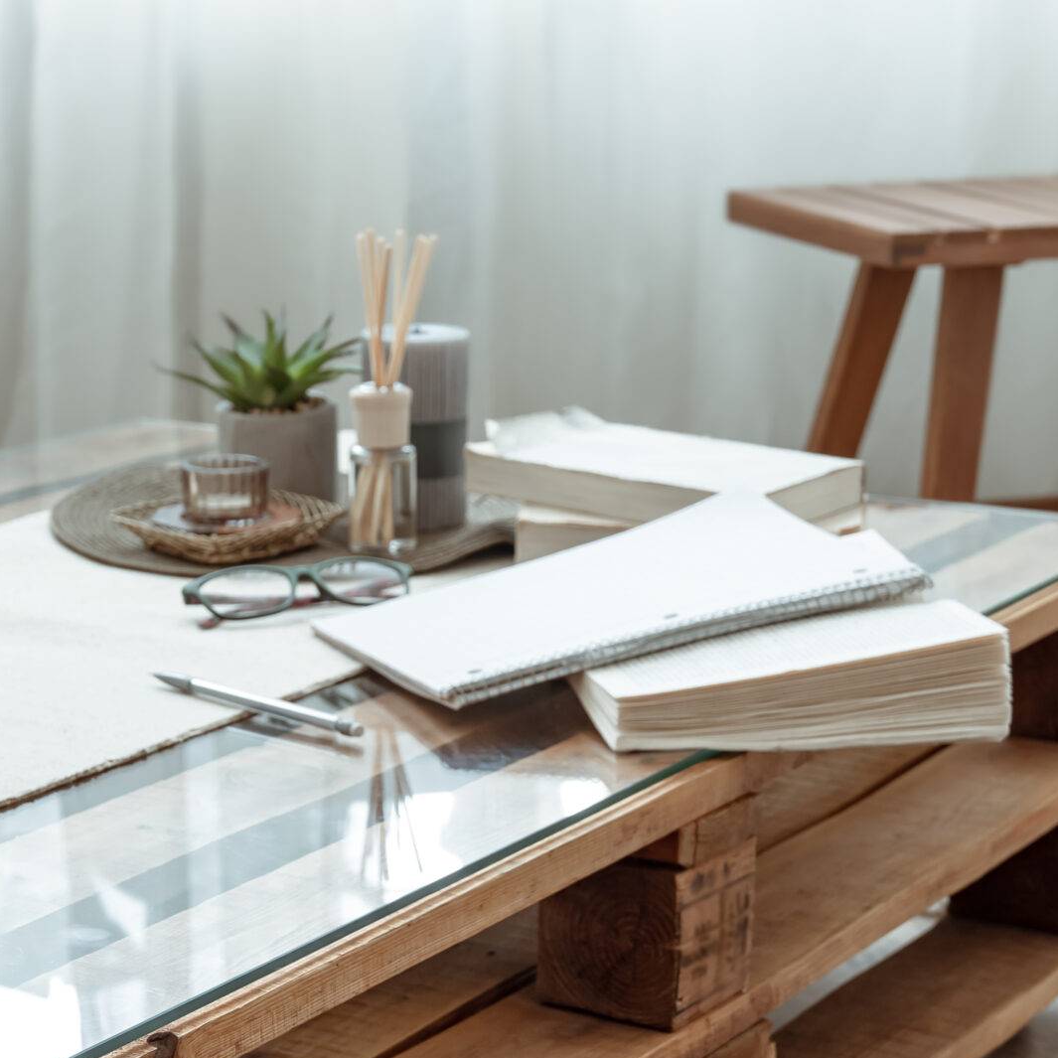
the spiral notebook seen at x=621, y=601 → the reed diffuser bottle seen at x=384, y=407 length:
0.3 m.
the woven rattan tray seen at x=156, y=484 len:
0.3 m.
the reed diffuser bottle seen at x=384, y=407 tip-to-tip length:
0.2 m.
